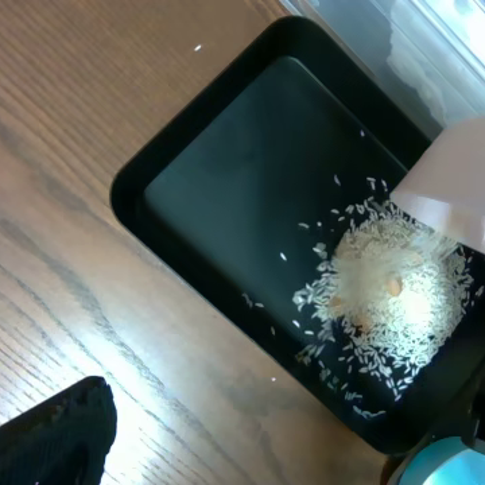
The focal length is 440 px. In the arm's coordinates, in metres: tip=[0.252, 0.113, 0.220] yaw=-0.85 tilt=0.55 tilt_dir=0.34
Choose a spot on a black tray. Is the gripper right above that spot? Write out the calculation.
Black tray: at (293, 123)
Where the gripper would land: (228, 305)
Gap right in the picture ≈ 0.045 m
Gap up in the picture ≈ 0.138 m
Picture right, in the arm's axes = (cos(yaw), sin(yaw)) = (cos(-0.85), sin(-0.85)) = (0.660, -0.751)
Picture up, in the arm's axes = (-sin(yaw), cos(yaw)) = (0.751, 0.660)
Move = gap right · picture right + gap up · picture up = 0.045 · (0.660, -0.751) + 0.138 · (0.751, 0.660) = (0.133, 0.057) m
Goal = tip + move = (0.252, 0.113) + (0.133, 0.057) = (0.385, 0.170) m
Length of the move = √(0.133² + 0.057²) = 0.145 m
Lined up (within 0.02 m)? 0.145 ≥ 0.02, so no
